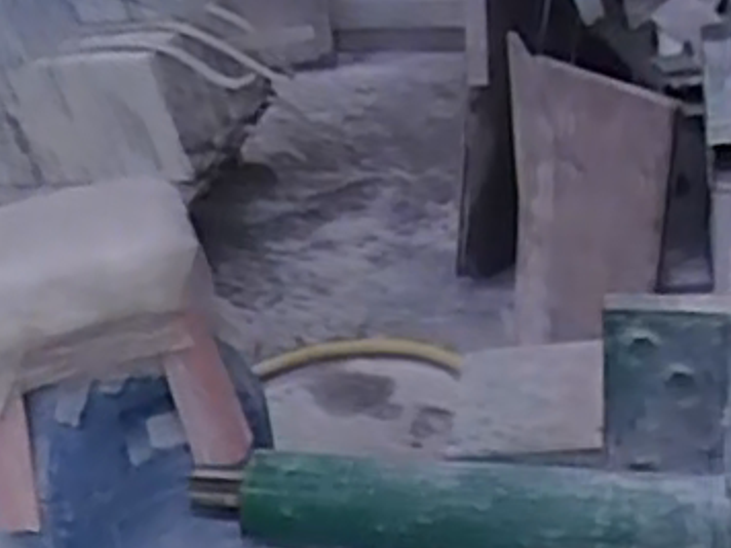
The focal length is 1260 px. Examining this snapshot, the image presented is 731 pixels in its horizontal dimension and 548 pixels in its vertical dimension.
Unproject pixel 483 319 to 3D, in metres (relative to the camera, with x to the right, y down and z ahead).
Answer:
(0.229, 0.088, 2.485)

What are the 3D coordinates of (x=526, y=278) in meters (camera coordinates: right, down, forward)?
(0.240, 0.006, 1.913)

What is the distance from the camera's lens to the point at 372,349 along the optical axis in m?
2.414

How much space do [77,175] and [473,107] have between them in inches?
36.27

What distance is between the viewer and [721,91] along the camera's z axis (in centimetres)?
155.0

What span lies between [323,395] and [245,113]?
2.620ft

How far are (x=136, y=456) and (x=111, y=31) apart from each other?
3.868 feet

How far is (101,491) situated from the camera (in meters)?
1.566

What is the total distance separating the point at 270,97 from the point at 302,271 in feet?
1.608

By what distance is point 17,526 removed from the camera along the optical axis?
1547 mm

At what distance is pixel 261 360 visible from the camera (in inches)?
93.93

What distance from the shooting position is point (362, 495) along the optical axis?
1068mm

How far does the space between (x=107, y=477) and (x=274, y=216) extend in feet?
4.454

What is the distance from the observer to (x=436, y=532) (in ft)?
3.421

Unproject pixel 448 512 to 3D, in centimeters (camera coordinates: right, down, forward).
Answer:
(6.7, 19.5, 104.4)

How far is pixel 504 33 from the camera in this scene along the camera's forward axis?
2.092 meters

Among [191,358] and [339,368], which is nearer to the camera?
[191,358]

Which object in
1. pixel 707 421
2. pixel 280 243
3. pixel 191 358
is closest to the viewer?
pixel 707 421

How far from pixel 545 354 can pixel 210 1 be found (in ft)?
4.007

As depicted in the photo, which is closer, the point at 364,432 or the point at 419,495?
the point at 419,495

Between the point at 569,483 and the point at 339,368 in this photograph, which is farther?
the point at 339,368

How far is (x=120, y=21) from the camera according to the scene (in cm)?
250.9

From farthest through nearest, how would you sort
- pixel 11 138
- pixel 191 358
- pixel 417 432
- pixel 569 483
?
pixel 11 138, pixel 417 432, pixel 191 358, pixel 569 483
